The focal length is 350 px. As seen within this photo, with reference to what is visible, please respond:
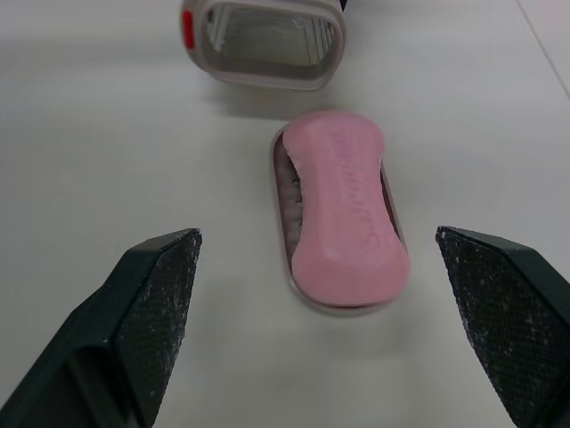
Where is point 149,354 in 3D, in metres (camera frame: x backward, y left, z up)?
(-0.066, 0.026, -0.027)

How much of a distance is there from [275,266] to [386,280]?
0.053m

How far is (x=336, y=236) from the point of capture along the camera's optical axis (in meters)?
0.142

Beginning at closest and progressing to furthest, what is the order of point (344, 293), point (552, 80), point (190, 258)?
point (190, 258), point (344, 293), point (552, 80)

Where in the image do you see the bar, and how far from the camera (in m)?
[344, 201], 0.149 m

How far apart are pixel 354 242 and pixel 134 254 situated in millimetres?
91

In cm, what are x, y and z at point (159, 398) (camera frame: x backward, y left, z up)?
(-7.2, 2.6, -3.8)

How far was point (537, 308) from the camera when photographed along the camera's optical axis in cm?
6.2

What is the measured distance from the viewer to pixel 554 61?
261mm

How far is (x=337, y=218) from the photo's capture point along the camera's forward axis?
0.145 meters

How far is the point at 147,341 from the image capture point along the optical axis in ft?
0.216

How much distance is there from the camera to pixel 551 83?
0.848 feet

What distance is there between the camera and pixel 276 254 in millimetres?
172

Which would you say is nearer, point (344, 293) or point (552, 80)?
point (344, 293)

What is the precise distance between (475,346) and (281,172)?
124 millimetres

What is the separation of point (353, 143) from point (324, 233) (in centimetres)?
4.8

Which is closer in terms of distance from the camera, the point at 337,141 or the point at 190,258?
the point at 190,258

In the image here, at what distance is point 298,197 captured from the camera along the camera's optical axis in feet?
0.582

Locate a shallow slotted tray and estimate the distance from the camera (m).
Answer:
[289,192], 0.180 m
